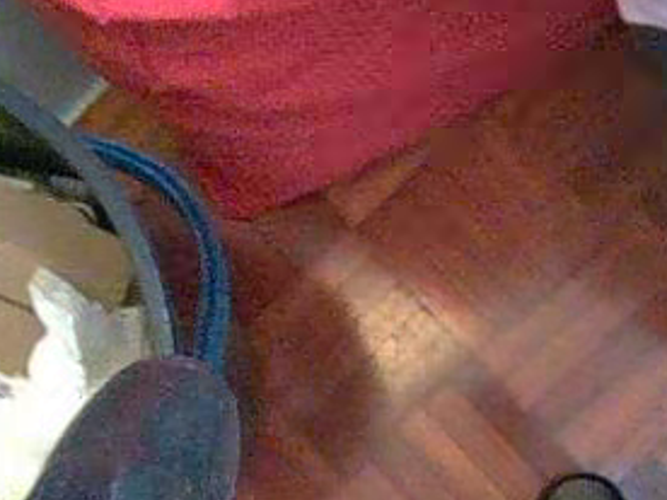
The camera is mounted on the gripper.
Which one's nearer, the spot at (68, 317) or the wood floor located at (586, 336)?
(A) the wood floor located at (586, 336) (B) the spot at (68, 317)

B

Which sits further from the lens, the spot at (80, 329) or the spot at (83, 435)?
(A) the spot at (80, 329) (B) the spot at (83, 435)

A

Judging by depth only, is the spot at (325, 117) nearer to the viewer than the spot at (397, 259)?
(A) No (B) Yes

B

distance camera the spot at (639, 423)
(A) 25.0 inches (B) 14.2 inches (C) 8.0 inches

A

Looking at this photo, what's the depth of the spot at (385, 286)?
(A) 13.2 inches (B) 26.6 inches

B

